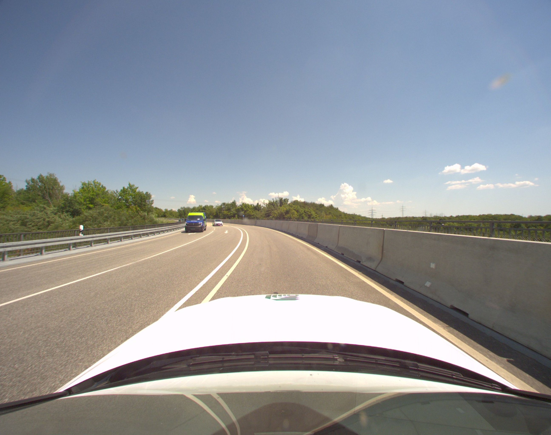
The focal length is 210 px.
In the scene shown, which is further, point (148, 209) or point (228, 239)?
point (148, 209)

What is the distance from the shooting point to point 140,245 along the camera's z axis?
1343 centimetres

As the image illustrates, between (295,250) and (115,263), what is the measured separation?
7.06m

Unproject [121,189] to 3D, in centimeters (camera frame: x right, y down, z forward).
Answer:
(-4281, -701, 5574)

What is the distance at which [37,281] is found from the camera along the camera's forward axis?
213 inches

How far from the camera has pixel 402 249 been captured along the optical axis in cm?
472

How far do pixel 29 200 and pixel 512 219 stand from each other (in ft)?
302

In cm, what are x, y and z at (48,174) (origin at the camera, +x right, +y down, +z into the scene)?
(-7351, -1311, 6564)

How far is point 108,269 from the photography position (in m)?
6.60

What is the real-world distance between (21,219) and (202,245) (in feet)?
201

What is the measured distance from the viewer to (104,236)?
1271cm

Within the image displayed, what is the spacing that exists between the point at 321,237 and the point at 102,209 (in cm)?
5390

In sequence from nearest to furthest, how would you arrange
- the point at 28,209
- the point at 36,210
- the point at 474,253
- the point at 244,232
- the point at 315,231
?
the point at 474,253 → the point at 315,231 → the point at 244,232 → the point at 36,210 → the point at 28,209

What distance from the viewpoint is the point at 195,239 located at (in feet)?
52.1

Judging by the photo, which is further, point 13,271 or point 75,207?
point 75,207

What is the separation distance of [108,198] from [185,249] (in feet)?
195

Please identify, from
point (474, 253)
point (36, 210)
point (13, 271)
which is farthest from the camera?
point (36, 210)

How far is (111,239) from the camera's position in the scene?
1421 centimetres

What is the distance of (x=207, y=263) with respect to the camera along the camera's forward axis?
693cm

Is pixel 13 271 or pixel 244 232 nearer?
pixel 13 271

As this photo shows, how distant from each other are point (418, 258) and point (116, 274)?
25.3 ft

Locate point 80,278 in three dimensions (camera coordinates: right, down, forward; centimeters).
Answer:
(-526, 164, 546)

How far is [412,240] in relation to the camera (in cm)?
440
